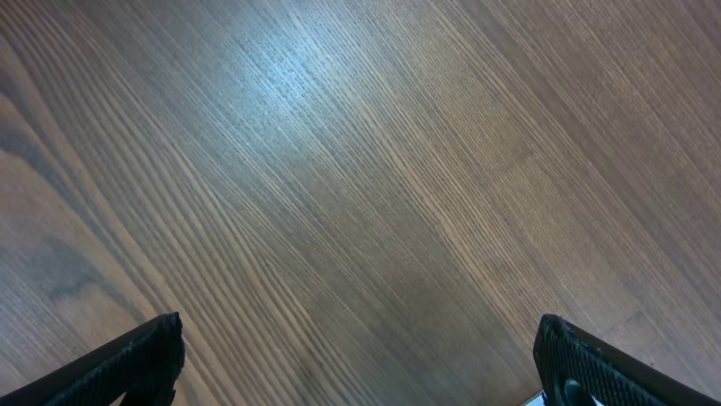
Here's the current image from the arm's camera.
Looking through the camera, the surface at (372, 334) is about 29.3 centimeters away.
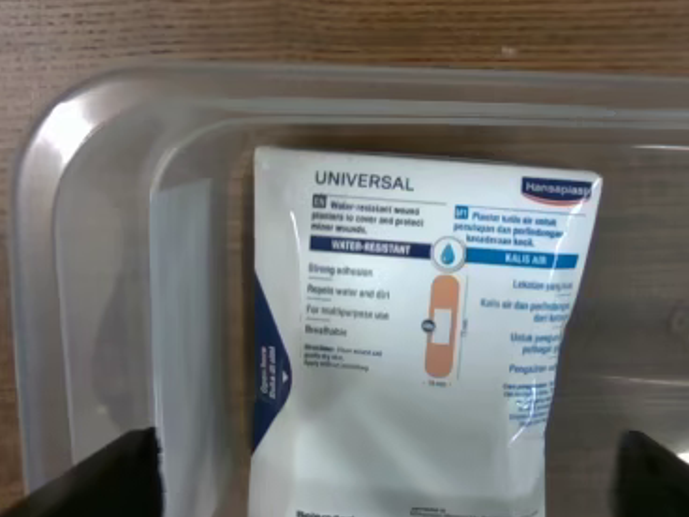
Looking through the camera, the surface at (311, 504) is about 14.6 centimeters away.
